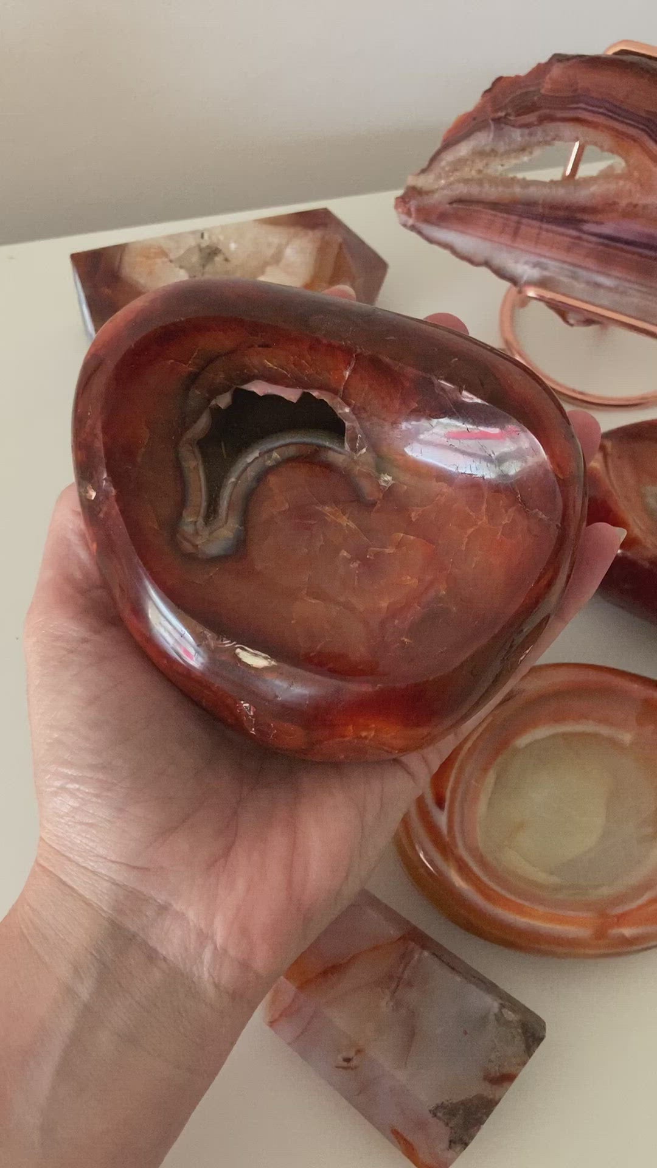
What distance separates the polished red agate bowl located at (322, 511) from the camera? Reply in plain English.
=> Measured from the camera, the polished red agate bowl located at (322, 511) is 0.313 m away.
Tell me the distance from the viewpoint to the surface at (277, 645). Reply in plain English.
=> The distance from the camera to the surface at (277, 645) is 0.290 m.
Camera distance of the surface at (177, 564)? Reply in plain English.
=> The distance between the lens and the surface at (177, 564) is 0.295 m.
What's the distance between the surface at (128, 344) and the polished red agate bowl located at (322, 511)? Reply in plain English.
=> The 3D distance between the surface at (128, 344) and the polished red agate bowl located at (322, 511) comes to 0.055 m.
